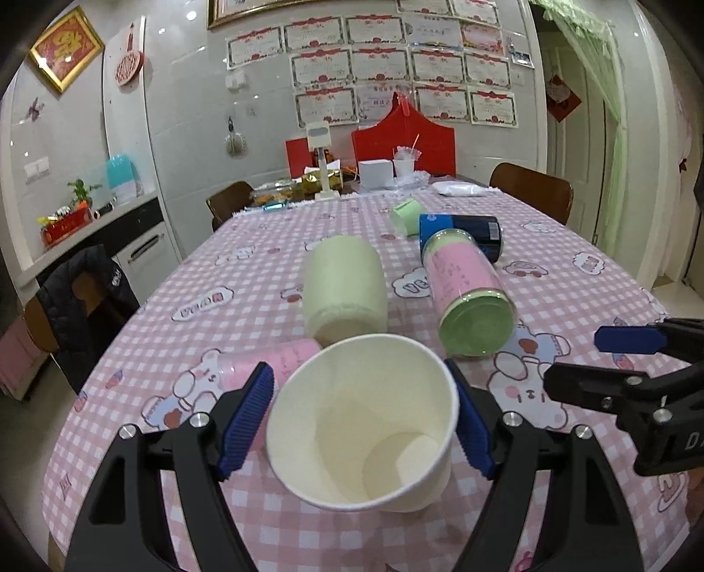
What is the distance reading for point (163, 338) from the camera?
0.903 ft

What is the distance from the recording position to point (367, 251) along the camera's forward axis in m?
0.252

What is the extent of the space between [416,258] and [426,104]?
106.3 cm

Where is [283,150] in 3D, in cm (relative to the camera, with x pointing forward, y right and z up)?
(110.8, -33.2, 67.4)

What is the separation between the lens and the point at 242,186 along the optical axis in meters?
0.976

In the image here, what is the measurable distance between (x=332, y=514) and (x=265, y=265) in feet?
1.193

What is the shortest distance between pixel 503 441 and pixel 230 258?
0.484m

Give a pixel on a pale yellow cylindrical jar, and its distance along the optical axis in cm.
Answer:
(343,291), 20.3 cm

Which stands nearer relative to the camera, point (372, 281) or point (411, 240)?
point (372, 281)

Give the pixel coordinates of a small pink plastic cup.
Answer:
(273, 361)

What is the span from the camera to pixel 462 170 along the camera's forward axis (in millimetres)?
1173

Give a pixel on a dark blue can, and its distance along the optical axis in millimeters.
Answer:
[477,229], 312 millimeters

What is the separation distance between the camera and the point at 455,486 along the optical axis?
0.414 feet

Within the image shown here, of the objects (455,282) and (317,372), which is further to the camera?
(455,282)

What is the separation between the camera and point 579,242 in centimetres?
38.7

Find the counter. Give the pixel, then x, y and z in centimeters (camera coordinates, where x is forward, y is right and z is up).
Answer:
(247,273), at (39.6, -16.6, 3.3)

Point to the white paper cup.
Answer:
(365,423)

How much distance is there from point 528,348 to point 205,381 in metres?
0.302

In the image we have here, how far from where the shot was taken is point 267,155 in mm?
1113

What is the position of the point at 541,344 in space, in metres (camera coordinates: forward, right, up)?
(0.211, 0.179, -0.047)

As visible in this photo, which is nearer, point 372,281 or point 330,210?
point 372,281

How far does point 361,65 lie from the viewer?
0.892 meters
